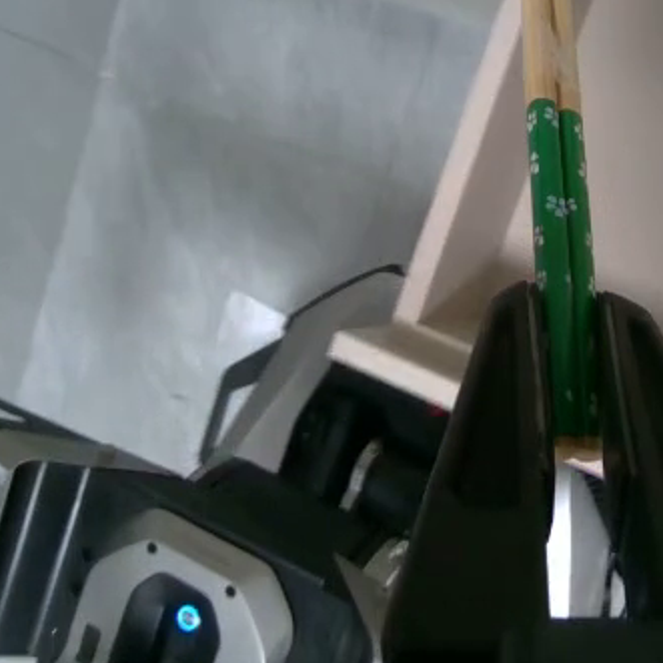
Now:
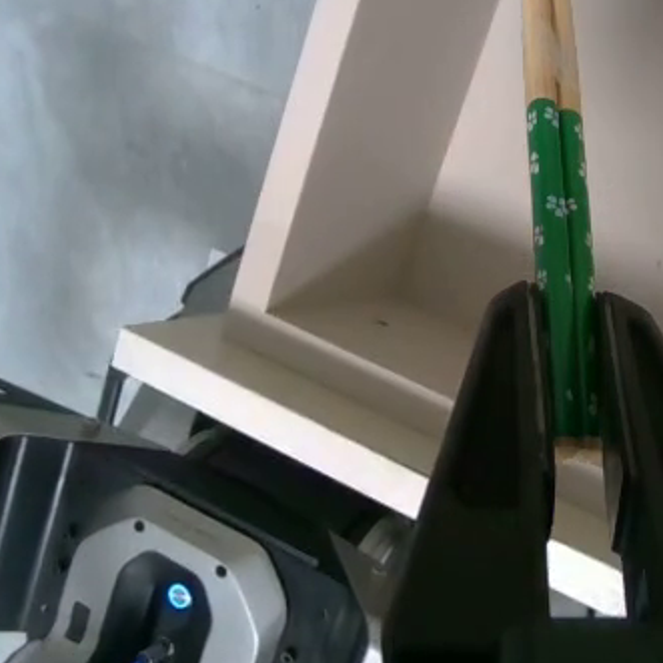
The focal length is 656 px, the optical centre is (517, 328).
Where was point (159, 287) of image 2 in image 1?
[237, 322]
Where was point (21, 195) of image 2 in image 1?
[122, 246]
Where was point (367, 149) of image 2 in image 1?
[469, 223]
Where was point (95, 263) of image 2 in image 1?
[184, 302]
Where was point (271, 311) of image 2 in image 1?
[421, 322]
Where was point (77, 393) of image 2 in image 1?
[165, 413]
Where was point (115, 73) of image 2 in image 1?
[209, 146]
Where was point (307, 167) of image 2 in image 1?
[440, 238]
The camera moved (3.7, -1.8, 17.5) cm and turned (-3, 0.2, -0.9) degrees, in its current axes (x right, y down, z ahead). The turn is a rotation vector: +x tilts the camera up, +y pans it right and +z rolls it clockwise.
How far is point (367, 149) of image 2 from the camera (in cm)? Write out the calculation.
In image 1: (469, 223)
Lens distortion: small
Corrected for the turn = (469, 223) rotated by (3, -0.2, 0.9) degrees = (468, 187)
Parallax in x = 468 - 367 = 101 px
Pixels from centre = 468 - 517 = -49 px
Depth = (focal length · move right - pixels from centre · move ahead) / parallax = (656 · 3.7 - (-49) · 17.5) / 101 = (2427.2 - (-857.5)) / 101 = 3284.7 / 101 = 32.5 cm
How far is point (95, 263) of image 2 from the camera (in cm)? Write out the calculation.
In image 1: (184, 302)
Lens distortion: small
Corrected for the turn = (184, 302) rotated by (3, -0.2, 0.9) degrees = (181, 262)
Parallax in x = 181 - 95 = 86 px
Pixels from centre = 181 - 517 = -336 px
Depth = (focal length · move right - pixels from centre · move ahead) / parallax = (656 · 3.7 - (-336) · 17.5) / 86 = (2427.2 - (-5880)) / 86 = 8307.2 / 86 = 96.6 cm
